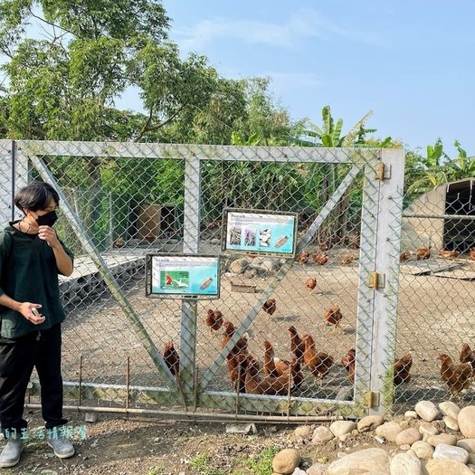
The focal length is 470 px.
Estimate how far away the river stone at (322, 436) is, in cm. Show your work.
Endpoints: (312, 436), (334, 436)
Real size ~ 13.4 cm
Size in pixels = 334 - 312 = 22 px
Distance from the camera = focal length * real size / size in pixels = 470 * 13.4 / 22 = 286.3 cm
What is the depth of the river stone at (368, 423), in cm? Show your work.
Endpoints: (357, 425), (384, 420)
Real size ~ 16.8 cm
Size in pixels = sqrt((384 - 357)**2 + (425 - 420)**2) = 27 px
Distance from the camera = focal length * real size / size in pixels = 470 * 16.8 / 27 = 292.4 cm
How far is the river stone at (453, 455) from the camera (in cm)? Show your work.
Endpoints: (434, 450), (469, 456)
Real size ~ 18.0 cm
Size in pixels = sqrt((469 - 434)**2 + (456 - 450)**2) = 36 px
Distance from the camera = focal length * real size / size in pixels = 470 * 18.0 / 36 = 235.0 cm
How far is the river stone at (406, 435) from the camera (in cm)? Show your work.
Endpoints: (395, 443), (419, 431)
Real size ~ 15.4 cm
Size in pixels = sqrt((419 - 395)**2 + (443 - 431)**2) = 27 px
Distance from the camera = focal length * real size / size in pixels = 470 * 15.4 / 27 = 268.1 cm
